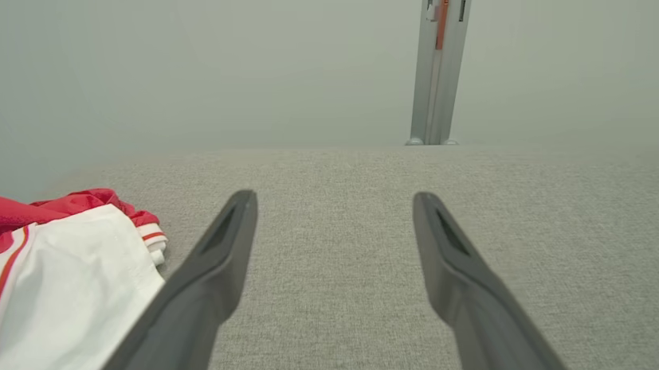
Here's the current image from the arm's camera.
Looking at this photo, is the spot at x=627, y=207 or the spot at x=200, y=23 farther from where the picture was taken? The spot at x=200, y=23
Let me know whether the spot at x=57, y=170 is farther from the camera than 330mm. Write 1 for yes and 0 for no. 1
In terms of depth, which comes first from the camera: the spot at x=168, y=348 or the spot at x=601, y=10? The spot at x=168, y=348
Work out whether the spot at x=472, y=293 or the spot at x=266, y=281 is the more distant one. The spot at x=266, y=281
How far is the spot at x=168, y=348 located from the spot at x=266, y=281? Approximately 213mm
